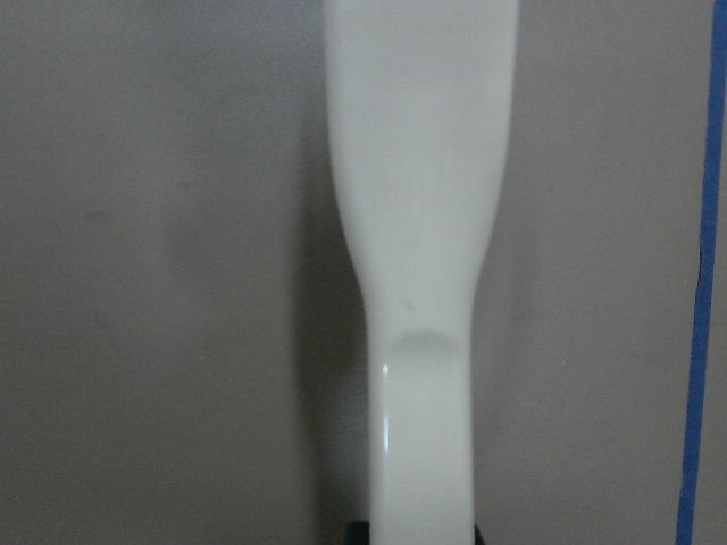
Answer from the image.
> Give the 3D distance separating point (75, 196) and point (170, 240). Measure in cm. Leave out the unit.
5.2
> Give the 3D distance separating point (149, 116) and point (163, 486). Measure in cm. Leave out the unit.
19.7
> Give the 3D distance separating point (90, 519) and point (531, 32). Measure in cm. Leave out the unit.
35.4
